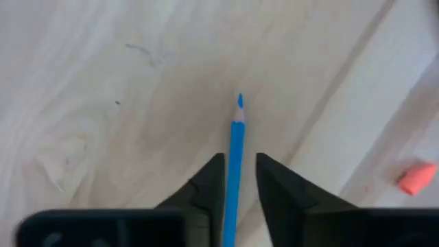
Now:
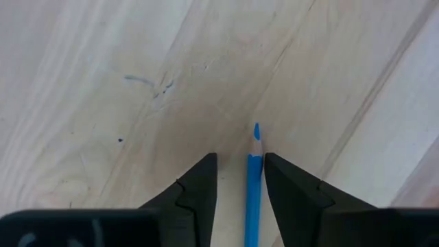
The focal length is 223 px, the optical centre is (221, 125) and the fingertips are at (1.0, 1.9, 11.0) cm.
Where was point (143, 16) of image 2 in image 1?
out of view
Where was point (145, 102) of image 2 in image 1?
[142, 69]
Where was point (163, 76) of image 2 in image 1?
[160, 47]
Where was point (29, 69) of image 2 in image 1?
[34, 32]
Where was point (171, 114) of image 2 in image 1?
[166, 81]
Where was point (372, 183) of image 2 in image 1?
[338, 154]
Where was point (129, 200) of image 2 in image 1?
[123, 160]
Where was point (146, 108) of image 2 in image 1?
[143, 74]
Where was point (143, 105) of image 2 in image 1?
[140, 71]
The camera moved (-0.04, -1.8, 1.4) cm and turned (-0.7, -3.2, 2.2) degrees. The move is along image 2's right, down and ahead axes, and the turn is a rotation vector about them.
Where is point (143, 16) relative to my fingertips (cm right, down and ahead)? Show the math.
In image 1: out of view, so can't triangulate
Depth ~ 9.2 cm
Right of the camera = (x - centre x) * depth / focal length = (143 - 221) * 9.2 / 223 = -3.2 cm
Down from the camera = (y - centre y) * depth / focal length = (16 - 125) * 9.2 / 223 = -4.5 cm
Offset = (right, down, depth) - fingertips = (-3.2, -4.5, 9.2) - (1.0, 1.9, 11.0) = (-4.2, -6.4, -1.8) cm
Between the fingers? no
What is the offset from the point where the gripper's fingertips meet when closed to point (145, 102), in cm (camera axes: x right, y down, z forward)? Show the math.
In image 1: (142, 69)
Lens distortion: small
Without the rotation = (142, 69) rotated by (0.7, 3.2, -2.2) degrees = (153, 70)
Shift in y = 70 - 102 = -32 px
Pixels from centre = 70 - 125 = -55 px
Depth = (focal length * move down - pixels from centre * move ahead) / shift = (223 * (-1.8) - (-55) * 1.4) / (-32) = (-401.4 - (-77)) / (-32) = -324.4 / (-32) = 10.1 cm
Right of the camera = (x - centre x) * depth / focal length = (145 - 221) * 10.1 / 223 = -3.4 cm
Down from the camera = (y - centre y) * depth / focal length = (102 - 125) * 10.1 / 223 = -1.0 cm
Offset = (right, down, depth) - fingertips = (-3.4, -1.0, 10.1) - (1.0, 1.9, 11.0) = (-4.4, -2.9, -0.9) cm
Between the fingers? no
